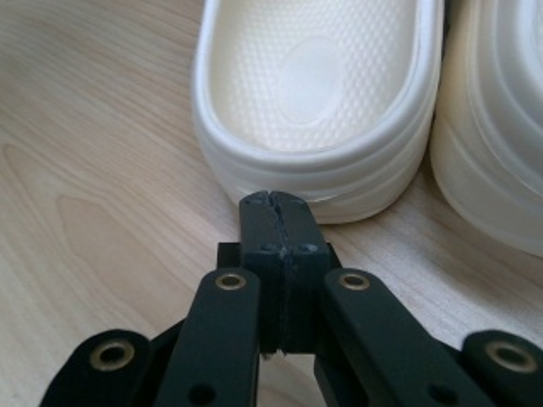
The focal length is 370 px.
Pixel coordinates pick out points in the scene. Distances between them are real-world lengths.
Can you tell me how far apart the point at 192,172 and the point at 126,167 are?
3.5cm

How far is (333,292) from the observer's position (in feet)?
0.233

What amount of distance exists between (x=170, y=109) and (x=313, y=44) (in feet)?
0.270

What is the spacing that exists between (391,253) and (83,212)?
0.135 m

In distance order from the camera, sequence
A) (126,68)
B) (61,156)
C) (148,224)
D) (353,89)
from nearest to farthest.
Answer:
(353,89)
(148,224)
(61,156)
(126,68)

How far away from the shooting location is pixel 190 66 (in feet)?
0.654

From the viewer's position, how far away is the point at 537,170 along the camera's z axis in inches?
3.80

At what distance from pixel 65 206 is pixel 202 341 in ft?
0.476

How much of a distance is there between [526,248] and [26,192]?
211 millimetres

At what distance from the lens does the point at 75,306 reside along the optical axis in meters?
0.145

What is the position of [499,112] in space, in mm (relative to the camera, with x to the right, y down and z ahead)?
(57, -23, 97)

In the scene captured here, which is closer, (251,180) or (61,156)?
(251,180)

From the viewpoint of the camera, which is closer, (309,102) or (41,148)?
(309,102)

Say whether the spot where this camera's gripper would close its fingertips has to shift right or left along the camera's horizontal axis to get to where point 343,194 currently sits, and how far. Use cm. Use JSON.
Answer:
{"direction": "right", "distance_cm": 2.1}

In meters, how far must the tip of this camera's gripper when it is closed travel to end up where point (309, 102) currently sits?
0.051

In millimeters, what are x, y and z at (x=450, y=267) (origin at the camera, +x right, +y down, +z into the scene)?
(61, 22, 133)

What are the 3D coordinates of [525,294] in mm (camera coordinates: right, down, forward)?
(81, 29, 126)

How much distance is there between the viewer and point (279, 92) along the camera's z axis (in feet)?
0.457

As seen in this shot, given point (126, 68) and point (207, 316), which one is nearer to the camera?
point (207, 316)

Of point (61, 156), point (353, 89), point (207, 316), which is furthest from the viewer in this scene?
point (61, 156)

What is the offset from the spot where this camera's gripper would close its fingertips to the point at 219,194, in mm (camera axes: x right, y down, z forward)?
(-22, -10, 47)

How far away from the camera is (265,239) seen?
83 mm

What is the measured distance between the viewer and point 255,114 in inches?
5.40

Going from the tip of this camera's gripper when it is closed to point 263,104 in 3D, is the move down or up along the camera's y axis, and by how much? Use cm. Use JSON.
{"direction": "up", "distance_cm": 4.4}

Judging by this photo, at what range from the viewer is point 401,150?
0.119 m

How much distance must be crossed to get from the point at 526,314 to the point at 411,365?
93mm

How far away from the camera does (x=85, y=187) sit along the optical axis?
0.172 meters
